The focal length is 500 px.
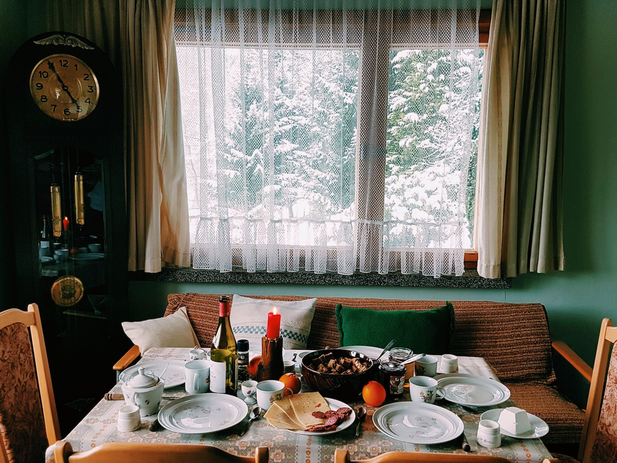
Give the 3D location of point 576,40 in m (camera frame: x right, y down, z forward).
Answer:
(1.48, -1.05, 2.67)

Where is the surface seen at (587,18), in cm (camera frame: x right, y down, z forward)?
(153, -117, 265)

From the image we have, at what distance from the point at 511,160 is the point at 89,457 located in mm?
2391

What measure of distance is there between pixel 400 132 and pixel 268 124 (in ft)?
2.37

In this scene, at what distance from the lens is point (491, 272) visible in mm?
2697

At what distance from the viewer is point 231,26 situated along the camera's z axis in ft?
8.98

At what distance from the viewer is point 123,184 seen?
2622mm

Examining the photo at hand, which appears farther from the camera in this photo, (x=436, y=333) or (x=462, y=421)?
(x=436, y=333)

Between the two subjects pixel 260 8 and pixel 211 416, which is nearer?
pixel 211 416

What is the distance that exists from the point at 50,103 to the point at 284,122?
45.5 inches

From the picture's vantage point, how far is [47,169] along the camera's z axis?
2.52m

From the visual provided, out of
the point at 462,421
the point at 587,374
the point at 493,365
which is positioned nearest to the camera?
the point at 462,421

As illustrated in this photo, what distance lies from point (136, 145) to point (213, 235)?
663 mm

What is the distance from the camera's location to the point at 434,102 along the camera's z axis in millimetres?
2645

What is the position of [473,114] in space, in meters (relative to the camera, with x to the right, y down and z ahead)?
(0.89, -0.63, 2.65)

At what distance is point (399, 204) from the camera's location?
2757mm

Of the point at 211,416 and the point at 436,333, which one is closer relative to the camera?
the point at 211,416

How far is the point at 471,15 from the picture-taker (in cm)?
261

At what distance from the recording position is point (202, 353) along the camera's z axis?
1902 mm

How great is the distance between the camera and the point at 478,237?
2.75 metres

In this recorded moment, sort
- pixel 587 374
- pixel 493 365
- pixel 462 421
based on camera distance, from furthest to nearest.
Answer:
pixel 493 365
pixel 587 374
pixel 462 421

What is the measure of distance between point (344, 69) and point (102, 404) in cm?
196

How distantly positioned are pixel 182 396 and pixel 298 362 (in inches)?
17.6
